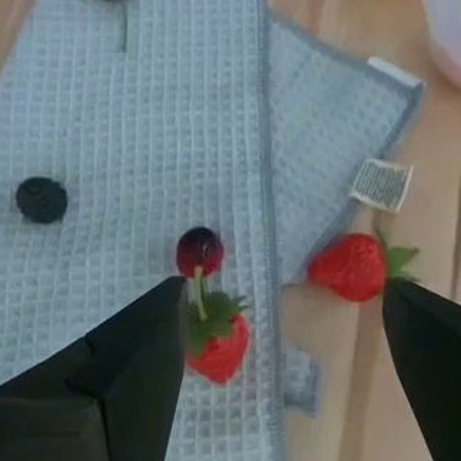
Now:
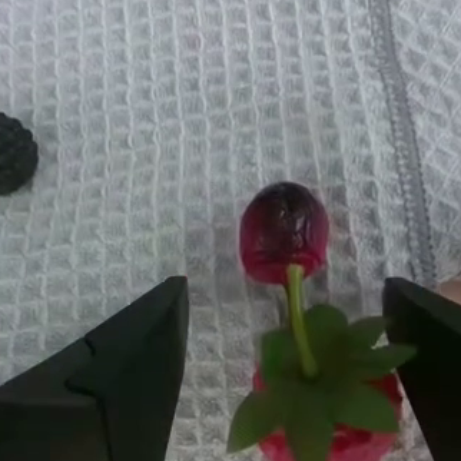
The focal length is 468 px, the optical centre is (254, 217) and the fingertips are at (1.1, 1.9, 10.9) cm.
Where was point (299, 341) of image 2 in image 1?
[198, 304]
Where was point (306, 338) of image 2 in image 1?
[201, 302]
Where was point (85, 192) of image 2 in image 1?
[93, 225]
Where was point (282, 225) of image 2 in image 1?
[197, 248]
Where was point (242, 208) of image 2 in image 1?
[178, 239]
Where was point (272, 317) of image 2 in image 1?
[190, 294]
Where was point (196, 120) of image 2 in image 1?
[159, 189]
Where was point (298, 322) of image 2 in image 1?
[198, 295]
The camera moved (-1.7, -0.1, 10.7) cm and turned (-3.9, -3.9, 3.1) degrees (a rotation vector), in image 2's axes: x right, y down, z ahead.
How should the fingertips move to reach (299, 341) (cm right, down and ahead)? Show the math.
Same point in image 1: (198, 304)
Lens distortion: small
With the camera's turn undone = (198, 304) rotated by (3.9, 3.9, -3.1) degrees = (234, 273)
Shift in y = 273 - 341 = -68 px
Pixels from centre = 273 - 217 = 56 px
Depth = (focal length · move down - pixels from centre · move ahead) / shift = (468 · (-0.1) - 56 · 10.7) / (-68) = (-46.8 - 599.2) / (-68) = -646 / (-68) = 9.5 cm
Right of the camera = (x - centre x) · depth / focal length = (299 - 254) · 9.5 / 468 = 0.9 cm
Down from the camera = (y - centre y) · depth / focal length = (341 - 217) · 9.5 / 468 = 2.5 cm
Offset = (right, down, depth) - fingertips = (0.9, 2.5, 9.5) - (1.1, 1.9, 10.9) = (-0.2, 0.6, -1.4) cm
Between the fingers? yes
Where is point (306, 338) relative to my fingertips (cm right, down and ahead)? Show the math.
Same point in image 1: (201, 302)
Lens distortion: small
With the camera's turn undone = (201, 302) rotated by (3.9, 3.9, -3.1) degrees = (237, 271)
Shift in x = 237 - 306 = -69 px
Pixels from centre = 237 - 254 = -17 px
Depth = (focal length · move right - pixels from centre · move ahead) / shift = (468 · (-1.7) - (-17) · 10.7) / (-69) = (-795.6 - (-181.9)) / (-69) = -613.7 / (-69) = 8.9 cm
Right of the camera = (x - centre x) · depth / focal length = (306 - 254) · 8.9 / 468 = 1.0 cm
Down from the camera = (y - centre y) · depth / focal length = (338 - 217) · 8.9 / 468 = 2.3 cm
Offset = (right, down, depth) - fingertips = (1.0, 2.3, 8.9) - (1.1, 1.9, 10.9) = (-0.1, 0.4, -2.0) cm
Between the fingers? yes
